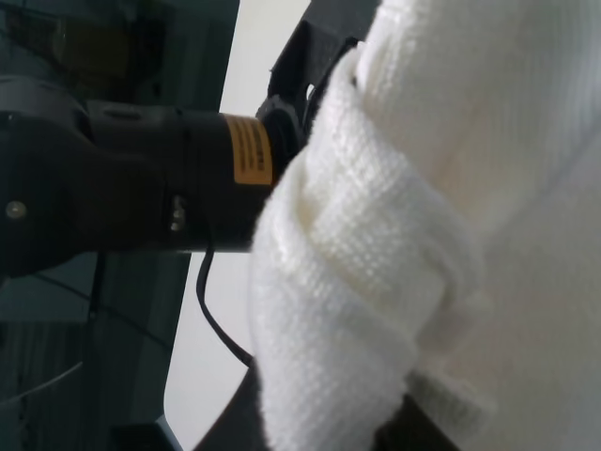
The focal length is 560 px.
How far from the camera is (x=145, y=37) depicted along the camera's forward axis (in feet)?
9.011

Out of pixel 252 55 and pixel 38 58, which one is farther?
pixel 38 58

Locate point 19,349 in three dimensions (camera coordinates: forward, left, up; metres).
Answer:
(2.916, 1.426, -0.614)

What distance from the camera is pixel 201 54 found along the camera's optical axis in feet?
7.964

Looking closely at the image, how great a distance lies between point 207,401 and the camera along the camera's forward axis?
24.25 inches

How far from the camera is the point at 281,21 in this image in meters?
0.574

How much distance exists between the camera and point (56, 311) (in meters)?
2.939

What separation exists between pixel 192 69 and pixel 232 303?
209.0 cm

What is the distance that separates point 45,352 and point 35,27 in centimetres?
153.2

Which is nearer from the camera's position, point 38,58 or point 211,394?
point 211,394

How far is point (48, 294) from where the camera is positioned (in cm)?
291.1

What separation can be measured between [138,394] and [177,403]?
1.667 meters

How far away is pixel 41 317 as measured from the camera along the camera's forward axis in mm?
2940

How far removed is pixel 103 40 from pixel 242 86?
7.508ft

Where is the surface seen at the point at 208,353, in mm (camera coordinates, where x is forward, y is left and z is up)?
(620, 99, -136)

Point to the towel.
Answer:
[441,216]

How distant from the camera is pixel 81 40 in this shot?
101.57 inches

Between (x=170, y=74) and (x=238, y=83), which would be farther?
(x=170, y=74)
